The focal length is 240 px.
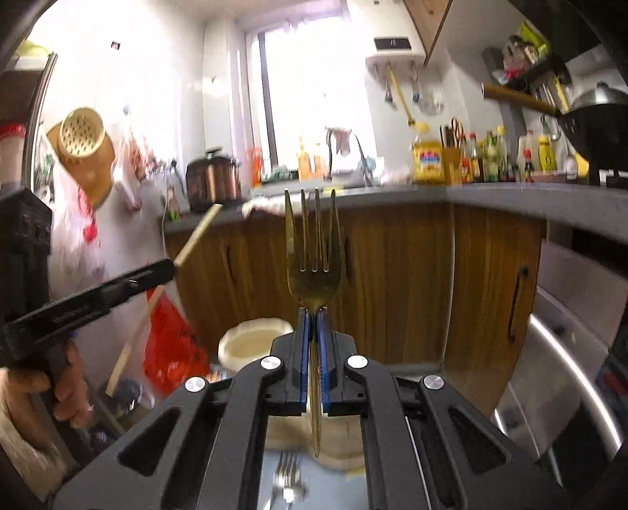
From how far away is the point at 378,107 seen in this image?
43.81 inches

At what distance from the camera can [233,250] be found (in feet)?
3.012

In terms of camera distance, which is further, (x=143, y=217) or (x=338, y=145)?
(x=338, y=145)

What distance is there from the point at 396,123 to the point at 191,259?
1.244m

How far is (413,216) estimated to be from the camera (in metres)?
0.732

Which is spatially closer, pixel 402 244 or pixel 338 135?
pixel 402 244

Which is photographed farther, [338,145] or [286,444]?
[338,145]

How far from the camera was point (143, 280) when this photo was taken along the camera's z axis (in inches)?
5.48

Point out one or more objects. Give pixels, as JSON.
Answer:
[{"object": "blue cloth", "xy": [337, 490]}, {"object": "silver fork", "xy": [288, 474]}]

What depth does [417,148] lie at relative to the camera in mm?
993

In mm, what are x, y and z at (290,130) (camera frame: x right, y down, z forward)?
(-132, -820, 1408)

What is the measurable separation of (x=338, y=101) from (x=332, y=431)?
1538mm

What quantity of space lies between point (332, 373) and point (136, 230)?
1.069m

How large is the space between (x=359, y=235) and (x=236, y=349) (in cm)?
61.9

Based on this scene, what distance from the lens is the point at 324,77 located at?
4.031ft

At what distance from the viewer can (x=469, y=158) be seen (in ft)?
2.648

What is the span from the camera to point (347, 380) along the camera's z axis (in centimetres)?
7.6

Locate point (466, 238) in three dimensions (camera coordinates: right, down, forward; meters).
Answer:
(0.451, -0.055, 0.595)
